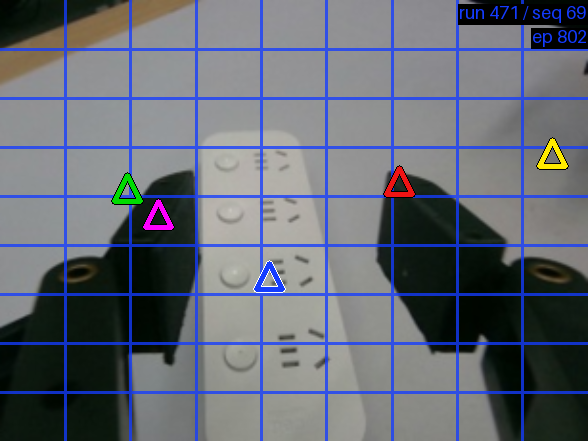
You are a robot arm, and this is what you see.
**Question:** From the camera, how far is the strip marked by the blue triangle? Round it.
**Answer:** ~8 in

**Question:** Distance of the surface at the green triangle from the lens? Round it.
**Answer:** ~11 in

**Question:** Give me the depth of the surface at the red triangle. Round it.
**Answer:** ~4 in

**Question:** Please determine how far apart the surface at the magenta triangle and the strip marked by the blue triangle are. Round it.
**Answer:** ~5 in

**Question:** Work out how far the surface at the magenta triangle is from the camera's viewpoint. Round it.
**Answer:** ~3 in

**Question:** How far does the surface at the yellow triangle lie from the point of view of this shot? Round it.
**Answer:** ~14 in

